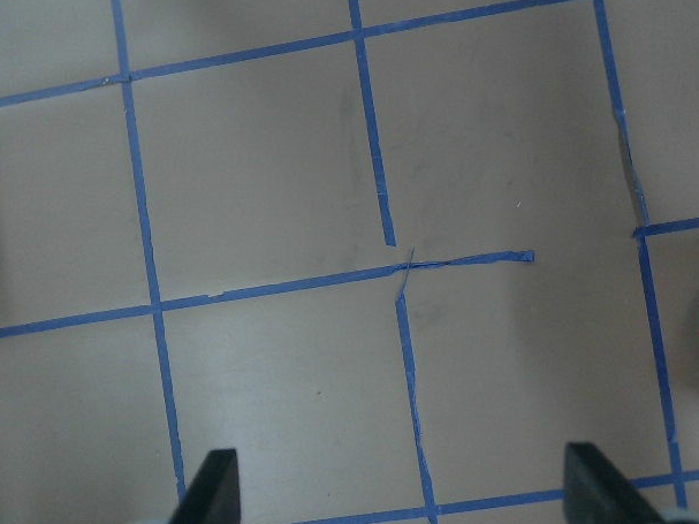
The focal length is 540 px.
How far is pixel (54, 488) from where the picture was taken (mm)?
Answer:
roughly 549 millimeters
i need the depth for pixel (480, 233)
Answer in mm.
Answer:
roughly 521 millimeters
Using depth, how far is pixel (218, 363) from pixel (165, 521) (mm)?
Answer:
roughly 169 millimeters
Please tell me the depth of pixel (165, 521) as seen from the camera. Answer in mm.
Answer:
roughly 539 millimeters
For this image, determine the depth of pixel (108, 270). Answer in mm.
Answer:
roughly 549 millimeters
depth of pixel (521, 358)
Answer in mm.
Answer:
roughly 516 millimeters
